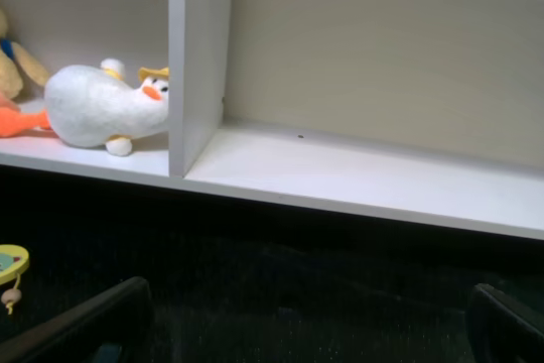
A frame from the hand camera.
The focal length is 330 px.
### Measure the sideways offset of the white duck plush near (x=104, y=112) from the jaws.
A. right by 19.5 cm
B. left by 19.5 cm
B

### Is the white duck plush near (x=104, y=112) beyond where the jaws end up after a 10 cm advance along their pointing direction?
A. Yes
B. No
A

